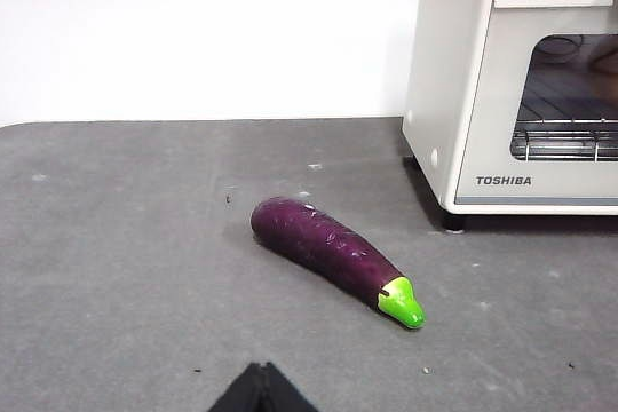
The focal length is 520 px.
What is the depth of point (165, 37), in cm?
67.9
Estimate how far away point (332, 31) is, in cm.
68.0
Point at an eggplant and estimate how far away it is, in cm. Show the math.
Position in the image: (299, 231)
Edge pixels: (330, 280), (357, 234)
Apparent span = sqrt((357 - 330)^2 + (280 - 234)^2) = 53 px
Real span ≈ 3.8 cm
Distance = focal length * real span / apparent span = 520 * 3.8 / 53 = 37.3 cm
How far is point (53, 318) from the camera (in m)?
0.349
